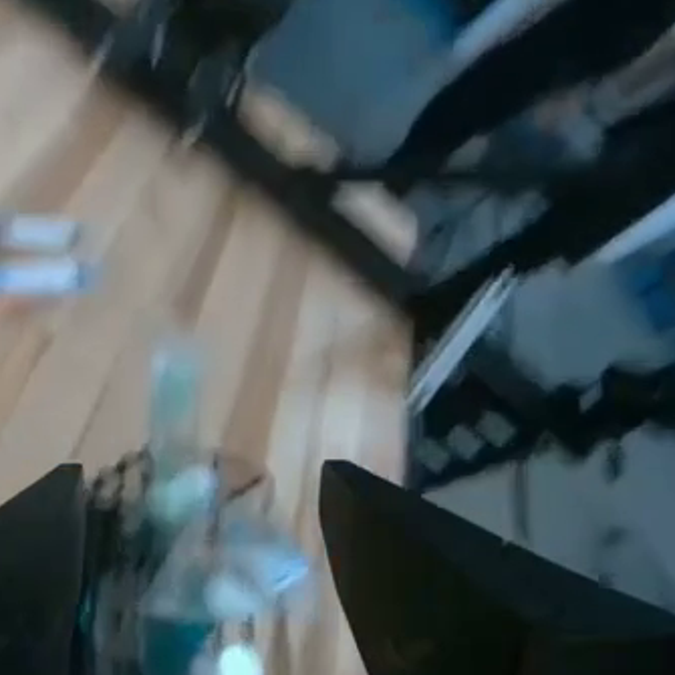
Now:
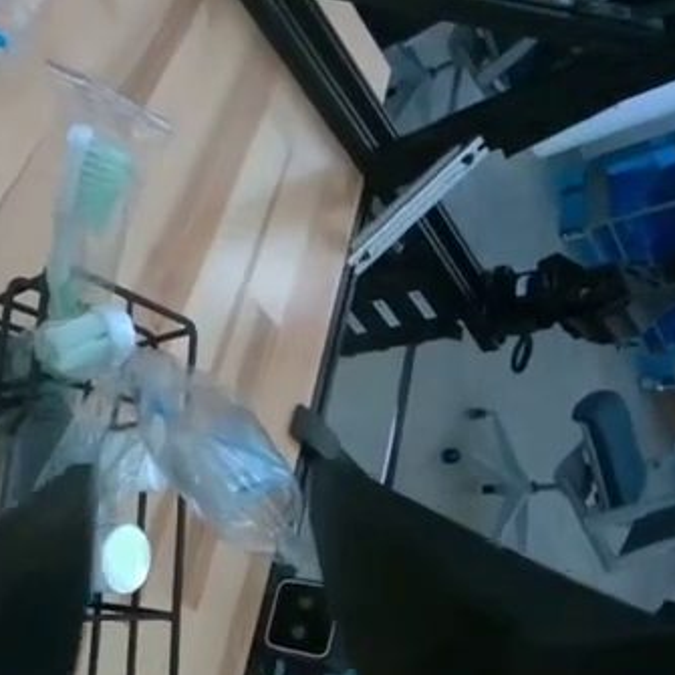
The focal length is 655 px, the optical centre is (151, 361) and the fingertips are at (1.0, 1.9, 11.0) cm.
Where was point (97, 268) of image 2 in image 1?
[184, 440]
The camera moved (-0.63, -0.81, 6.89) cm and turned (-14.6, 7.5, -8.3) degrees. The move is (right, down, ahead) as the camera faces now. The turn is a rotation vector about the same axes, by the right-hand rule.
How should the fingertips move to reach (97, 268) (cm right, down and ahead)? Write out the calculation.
In image 1: (184, 440)
Lens distortion: small
Corrected for the turn = (184, 440) rotated by (14.6, -7.5, 8.3) degrees = (98, 270)
Disparity in y = 270 - 268 = 2 px, too small to triangulate
Depth by eye ≈ 18.3 cm
Right of the camera = (x - centre x) * depth / focal length = (97 - 151) * 18.3 / 655 = -1.5 cm
Down from the camera = (y - centre y) * depth / focal length = (268 - 361) * 18.3 / 655 = -2.6 cm
From the fingertips = (right, down, depth) - fingertips = (-1.5, -2.6, 18.3) - (1.0, 1.9, 11.0) = (-2.5, -4.5, 7.3) cm
Between the fingers? no
